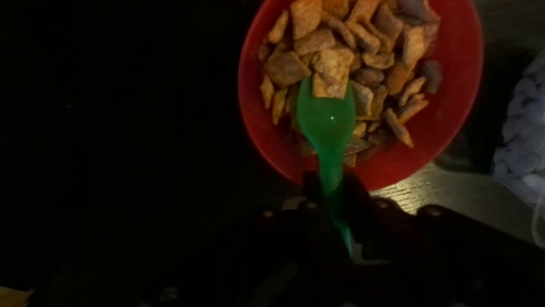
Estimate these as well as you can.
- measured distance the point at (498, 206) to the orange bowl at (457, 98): 13 cm
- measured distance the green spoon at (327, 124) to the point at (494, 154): 15 cm
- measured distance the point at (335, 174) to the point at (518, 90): 15 cm
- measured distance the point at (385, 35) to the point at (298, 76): 5 cm
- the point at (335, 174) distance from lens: 15 cm
